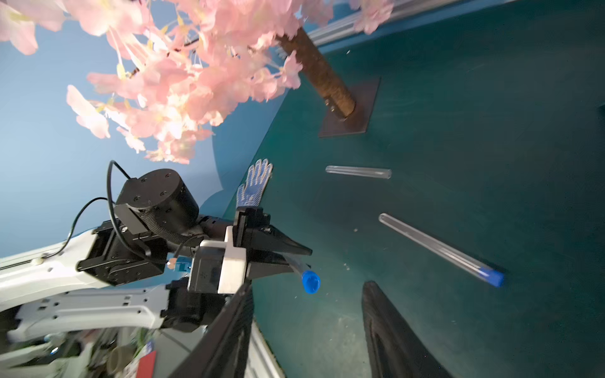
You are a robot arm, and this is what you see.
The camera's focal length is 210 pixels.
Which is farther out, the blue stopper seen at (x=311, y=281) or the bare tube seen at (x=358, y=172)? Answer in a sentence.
That would be the bare tube.
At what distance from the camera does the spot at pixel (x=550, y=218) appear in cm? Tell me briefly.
About 23.4 cm from the camera.
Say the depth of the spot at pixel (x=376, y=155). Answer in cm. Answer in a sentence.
Its depth is about 41.9 cm.
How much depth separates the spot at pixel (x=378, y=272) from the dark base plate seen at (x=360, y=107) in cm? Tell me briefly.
Approximately 17.2 cm.
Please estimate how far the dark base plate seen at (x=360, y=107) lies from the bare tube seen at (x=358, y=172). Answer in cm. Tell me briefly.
Close to 16.1 cm.
